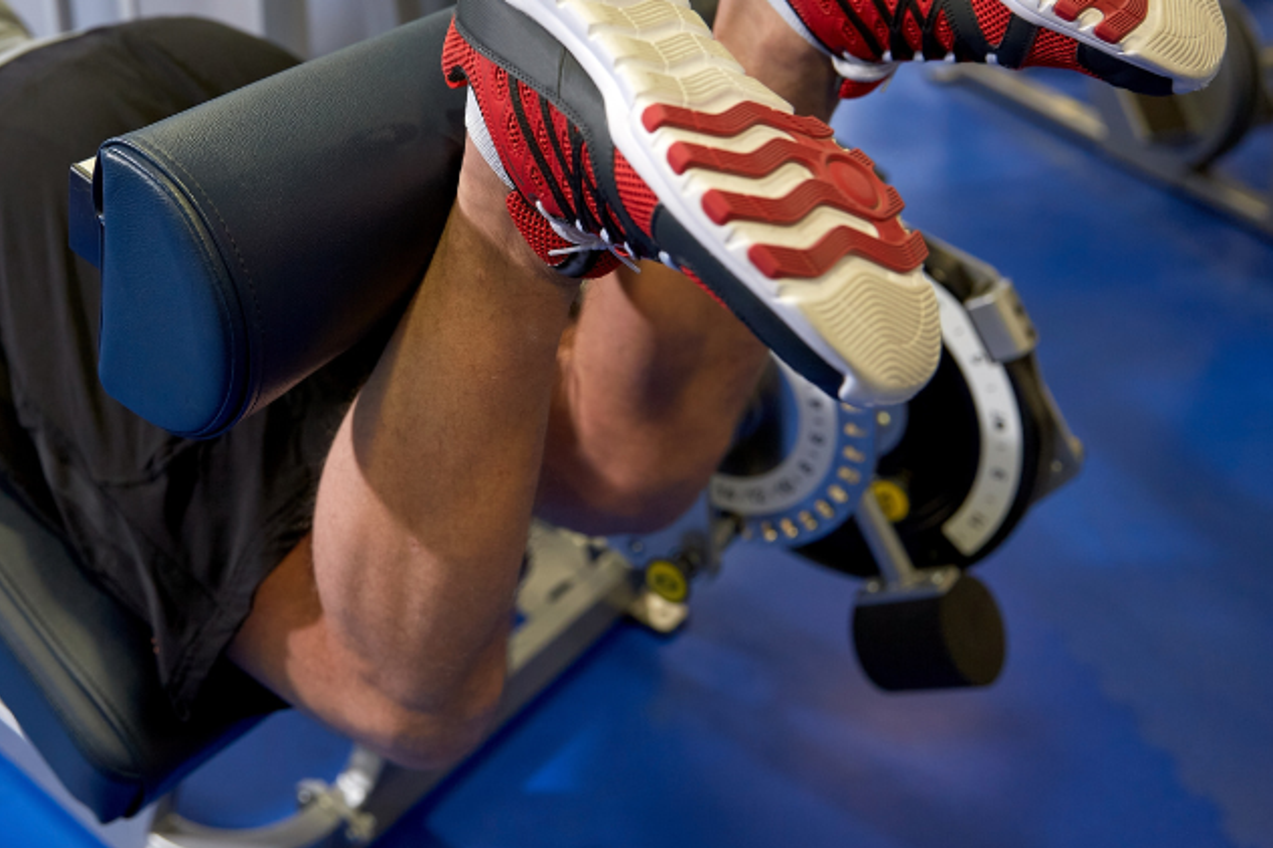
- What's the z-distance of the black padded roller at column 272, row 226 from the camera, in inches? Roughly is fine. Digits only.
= 31
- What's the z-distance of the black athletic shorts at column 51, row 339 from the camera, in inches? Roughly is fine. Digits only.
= 41
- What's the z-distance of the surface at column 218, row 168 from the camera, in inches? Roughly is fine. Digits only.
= 31
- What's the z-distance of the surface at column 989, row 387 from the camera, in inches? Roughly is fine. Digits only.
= 51
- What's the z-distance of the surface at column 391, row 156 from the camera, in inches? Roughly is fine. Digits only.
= 33
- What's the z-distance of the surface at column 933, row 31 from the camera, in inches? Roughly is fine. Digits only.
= 35
